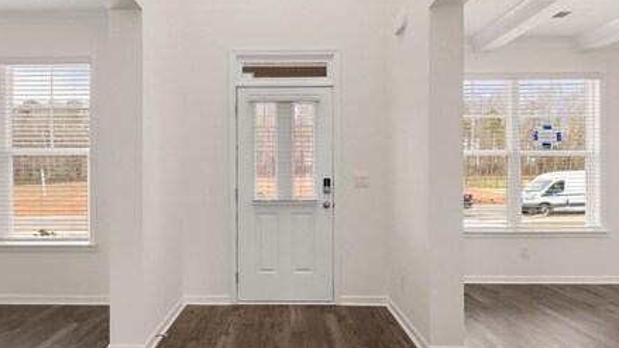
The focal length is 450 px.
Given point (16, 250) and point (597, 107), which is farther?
point (597, 107)

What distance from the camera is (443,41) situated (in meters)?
3.19

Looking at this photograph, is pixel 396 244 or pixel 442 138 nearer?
pixel 442 138

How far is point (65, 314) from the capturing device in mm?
4001

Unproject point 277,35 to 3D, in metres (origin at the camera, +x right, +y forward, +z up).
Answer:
(-0.33, 4.46, 1.37)

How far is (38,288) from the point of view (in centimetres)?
435

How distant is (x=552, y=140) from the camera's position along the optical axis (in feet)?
18.4

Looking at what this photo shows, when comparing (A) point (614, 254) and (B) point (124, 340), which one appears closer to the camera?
(B) point (124, 340)

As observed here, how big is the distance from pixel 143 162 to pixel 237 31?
1.92 m

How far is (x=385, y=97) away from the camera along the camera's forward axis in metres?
4.50

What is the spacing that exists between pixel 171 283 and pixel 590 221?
4.83m

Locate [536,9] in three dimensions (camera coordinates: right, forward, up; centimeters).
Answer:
(201, 419, 148)

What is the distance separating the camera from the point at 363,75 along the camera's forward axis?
4501 mm

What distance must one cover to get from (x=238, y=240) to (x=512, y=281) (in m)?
3.25

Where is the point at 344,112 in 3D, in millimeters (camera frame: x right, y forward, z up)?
(336, 4490, 610)

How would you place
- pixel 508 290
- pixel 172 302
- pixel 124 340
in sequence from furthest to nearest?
pixel 508 290
pixel 172 302
pixel 124 340

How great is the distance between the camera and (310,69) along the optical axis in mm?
4540

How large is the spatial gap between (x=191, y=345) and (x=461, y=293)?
197 centimetres

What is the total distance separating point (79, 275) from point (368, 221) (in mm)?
2899

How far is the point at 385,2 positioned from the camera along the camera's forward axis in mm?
4494

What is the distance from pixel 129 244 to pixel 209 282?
4.87ft

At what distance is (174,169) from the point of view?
4000mm

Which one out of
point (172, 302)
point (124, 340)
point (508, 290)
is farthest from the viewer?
point (508, 290)
